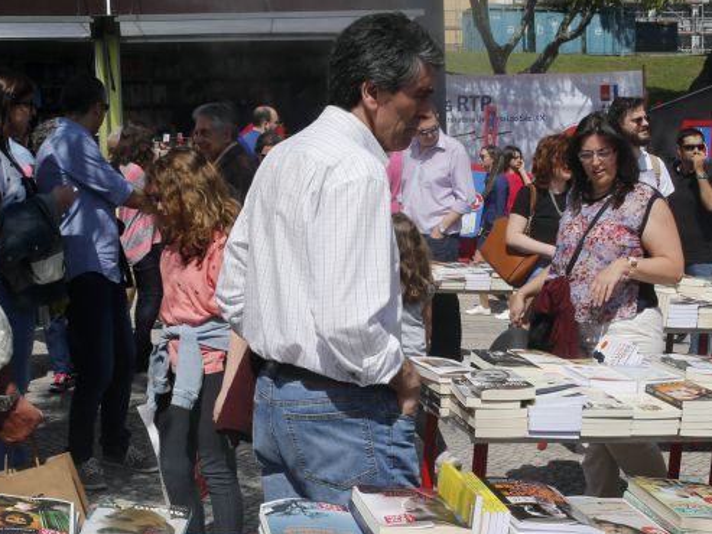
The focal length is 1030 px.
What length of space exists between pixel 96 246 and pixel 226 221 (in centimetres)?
96

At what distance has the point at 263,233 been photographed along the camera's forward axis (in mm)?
2266

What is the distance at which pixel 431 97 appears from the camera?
240cm

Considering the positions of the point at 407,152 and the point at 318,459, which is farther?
the point at 407,152

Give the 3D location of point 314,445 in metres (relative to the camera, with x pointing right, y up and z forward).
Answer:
(-0.10, -0.40, 2.32)

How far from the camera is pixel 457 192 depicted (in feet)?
21.3

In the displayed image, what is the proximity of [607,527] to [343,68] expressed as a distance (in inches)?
48.0

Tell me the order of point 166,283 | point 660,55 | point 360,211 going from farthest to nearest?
point 660,55 > point 166,283 > point 360,211

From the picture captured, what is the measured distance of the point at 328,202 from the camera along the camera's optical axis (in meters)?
2.10

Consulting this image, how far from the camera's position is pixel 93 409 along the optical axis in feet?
15.0

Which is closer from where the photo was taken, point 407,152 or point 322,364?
point 322,364

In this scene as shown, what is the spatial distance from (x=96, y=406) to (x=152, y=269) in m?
1.99

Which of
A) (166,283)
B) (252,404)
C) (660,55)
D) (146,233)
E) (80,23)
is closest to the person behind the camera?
(252,404)

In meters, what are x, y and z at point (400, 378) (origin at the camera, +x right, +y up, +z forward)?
(0.10, -0.25, 2.27)

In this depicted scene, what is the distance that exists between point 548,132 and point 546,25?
21.4 meters

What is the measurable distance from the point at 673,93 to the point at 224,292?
25.2 meters

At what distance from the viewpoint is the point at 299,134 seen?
7.71 feet

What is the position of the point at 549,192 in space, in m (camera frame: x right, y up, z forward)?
(1.02, 0.39, 5.54)

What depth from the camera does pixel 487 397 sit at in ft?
11.2

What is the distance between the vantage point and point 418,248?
365 cm

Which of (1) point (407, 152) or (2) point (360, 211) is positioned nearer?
(2) point (360, 211)

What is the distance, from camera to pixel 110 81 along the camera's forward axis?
11.0 m

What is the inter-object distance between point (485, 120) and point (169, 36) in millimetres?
4519
